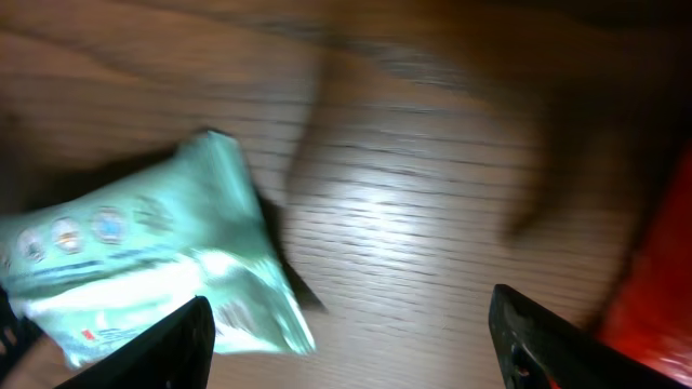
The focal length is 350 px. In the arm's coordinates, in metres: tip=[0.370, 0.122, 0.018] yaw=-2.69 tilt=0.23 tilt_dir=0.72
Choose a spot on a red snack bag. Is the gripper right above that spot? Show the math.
Red snack bag: pixel (647, 327)
Where the gripper would land: (362, 254)
Gap right in the image ≈ 0.085 m
Gap up in the image ≈ -0.004 m
Image right, in the arm's axes = (cos(yaw), sin(yaw)) = (cos(-2.69), sin(-2.69)) = (-0.900, -0.436)
Image up, in the arm's axes = (-sin(yaw), cos(yaw)) = (0.436, -0.900)
Move = gap right * image right + gap up * image up = 0.085 * (-0.900, -0.436) + (-0.004) * (0.436, -0.900) = (-0.078, -0.033) m
New position = tip + move = (0.370, 0.122) + (-0.078, -0.033) = (0.292, 0.089) m
Length of the move = sqrt((-0.078)^2 + (-0.033)^2) = 0.085 m
Lined up (within 0.02 m)? 0.085 >= 0.02, so no
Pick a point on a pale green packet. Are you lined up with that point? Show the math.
Pale green packet: pixel (157, 242)
Where the gripper would land: (362, 254)
Gap right in the image ≈ -0.070 m
Gap up in the image ≈ 0.002 m
Image right, in the arm's axes = (cos(yaw), sin(yaw)) = (cos(-2.69), sin(-2.69)) = (-0.900, -0.436)
Image up, in the arm's axes = (-sin(yaw), cos(yaw)) = (0.436, -0.900)
Move = gap right * image right + gap up * image up = -0.070 * (-0.900, -0.436) + 0.002 * (0.436, -0.900) = (0.064, 0.029) m
New position = tip + move = (0.370, 0.122) + (0.064, 0.029) = (0.434, 0.151) m
Length of the move = sqrt(0.064^2 + 0.029^2) = 0.070 m
Lined up (within 0.02 m)? 0.070 >= 0.02, so no
